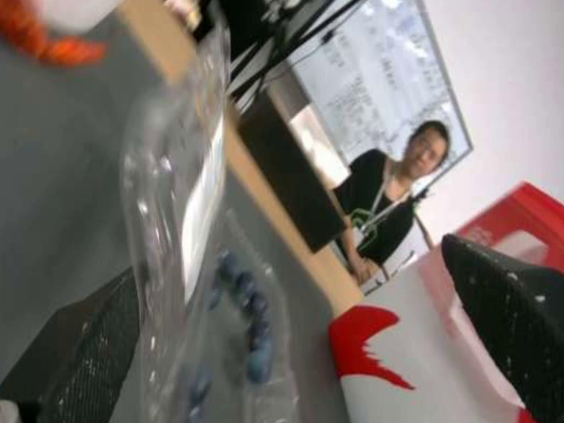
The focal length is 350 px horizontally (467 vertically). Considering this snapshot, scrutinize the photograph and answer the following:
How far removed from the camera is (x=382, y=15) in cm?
239.7

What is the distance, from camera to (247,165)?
1.846 feet

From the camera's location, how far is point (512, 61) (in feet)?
8.583

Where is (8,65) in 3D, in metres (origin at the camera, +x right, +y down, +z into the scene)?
(-0.165, -0.066, 0.204)

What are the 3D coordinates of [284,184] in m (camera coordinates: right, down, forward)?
(0.004, -0.035, 0.607)

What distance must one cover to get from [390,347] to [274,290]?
0.148 m

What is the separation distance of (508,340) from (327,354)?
15.40 inches

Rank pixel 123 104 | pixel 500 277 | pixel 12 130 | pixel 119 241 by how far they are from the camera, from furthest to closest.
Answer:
pixel 123 104 > pixel 119 241 > pixel 12 130 > pixel 500 277

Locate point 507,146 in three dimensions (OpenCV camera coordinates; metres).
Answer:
(1.745, -0.375, 2.826)

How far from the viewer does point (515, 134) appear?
279.5 cm

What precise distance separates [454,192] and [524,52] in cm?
86.0

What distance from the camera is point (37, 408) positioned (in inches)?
2.42

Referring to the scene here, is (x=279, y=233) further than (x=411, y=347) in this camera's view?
Yes

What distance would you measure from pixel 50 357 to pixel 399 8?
8.778ft

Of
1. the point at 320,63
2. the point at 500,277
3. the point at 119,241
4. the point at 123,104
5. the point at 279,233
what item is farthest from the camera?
the point at 320,63

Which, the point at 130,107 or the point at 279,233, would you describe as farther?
the point at 279,233

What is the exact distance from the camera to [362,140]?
2.737 meters

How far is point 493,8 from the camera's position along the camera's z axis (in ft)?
8.186

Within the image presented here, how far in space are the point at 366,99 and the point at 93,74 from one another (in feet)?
8.206

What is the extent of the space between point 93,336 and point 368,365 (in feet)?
1.300

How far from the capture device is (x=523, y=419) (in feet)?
1.003

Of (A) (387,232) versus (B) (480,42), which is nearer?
(A) (387,232)

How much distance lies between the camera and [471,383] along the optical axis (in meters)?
0.343
